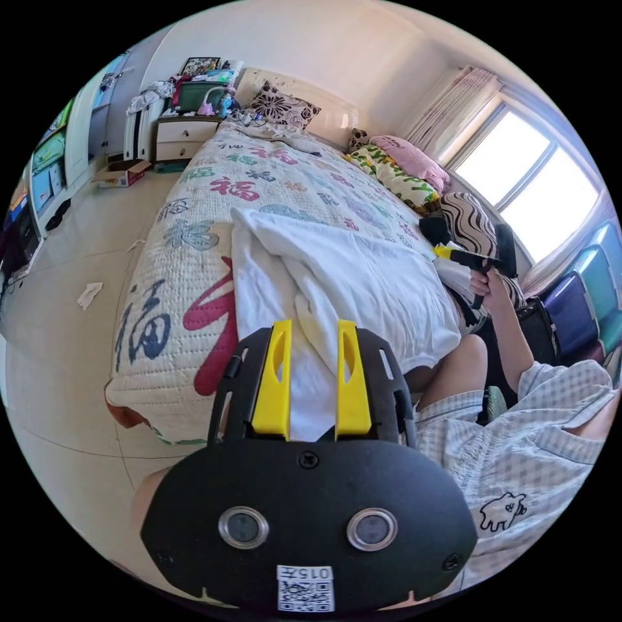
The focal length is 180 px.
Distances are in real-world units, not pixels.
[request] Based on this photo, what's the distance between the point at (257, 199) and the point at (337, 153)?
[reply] 62.3 inches.
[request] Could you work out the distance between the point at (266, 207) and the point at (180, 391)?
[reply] 14.1 inches.
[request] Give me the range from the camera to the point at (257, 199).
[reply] 13.2 inches.
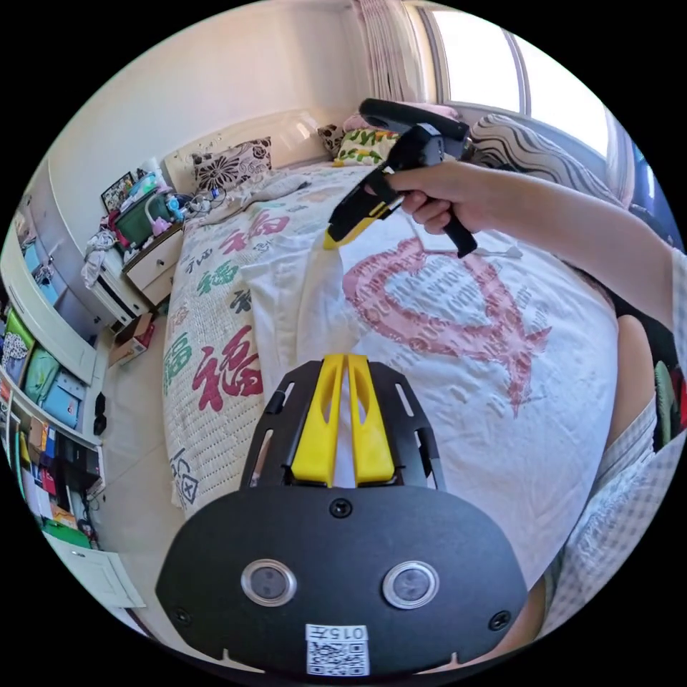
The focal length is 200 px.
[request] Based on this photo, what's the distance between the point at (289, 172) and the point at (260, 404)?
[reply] 57.2 inches.
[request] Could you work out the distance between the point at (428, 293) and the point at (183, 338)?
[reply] 15.6 inches.
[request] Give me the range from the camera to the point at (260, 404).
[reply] 7.6 inches.
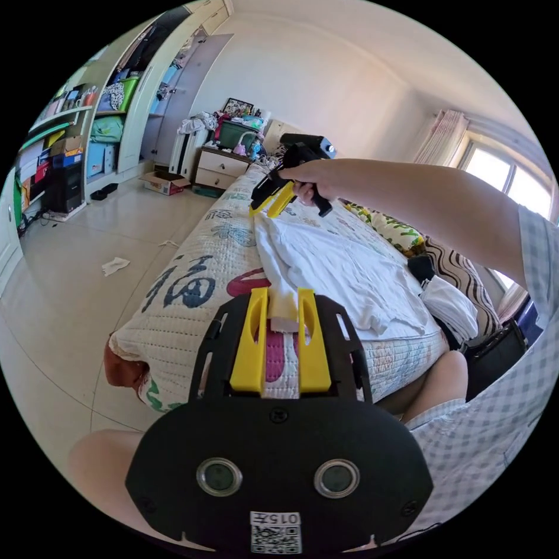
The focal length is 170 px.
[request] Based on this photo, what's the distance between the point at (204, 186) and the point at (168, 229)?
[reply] 34.4 inches.
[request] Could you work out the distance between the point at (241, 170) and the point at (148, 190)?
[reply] 38.9 inches.
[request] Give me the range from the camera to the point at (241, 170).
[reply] 56.6 inches.
